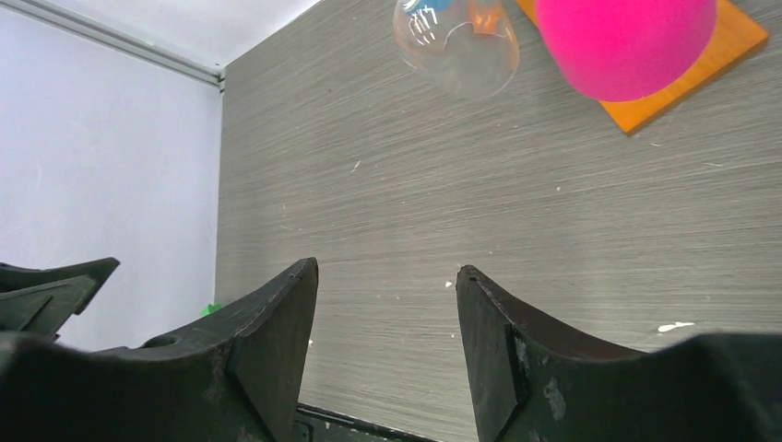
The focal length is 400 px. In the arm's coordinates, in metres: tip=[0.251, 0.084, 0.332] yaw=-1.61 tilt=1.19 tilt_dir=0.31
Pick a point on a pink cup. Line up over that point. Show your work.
Pink cup: pixel (625, 45)
Going straight down, the gripper lands at: (599, 283)
Offset right in the image ≈ 0.073 m
Offset up in the image ≈ 0.112 m
Image right, in the arm's axes = (cos(yaw), sin(yaw)) = (cos(-1.61), sin(-1.61)) = (-0.039, -0.999)
Image up, in the arm's axes = (-sin(yaw), cos(yaw)) = (0.999, -0.039)
Move = offset right * image right + offset up * image up = 0.073 * (-0.039, -0.999) + 0.112 * (0.999, -0.039) = (0.109, -0.077) m
New position = tip + move = (0.251, 0.084) + (0.109, -0.077) = (0.360, 0.007) m
Distance to move = sqrt(0.109^2 + (-0.077)^2) = 0.133 m
Lined up before moving (within 0.02 m)? 0.133 >= 0.02, so no
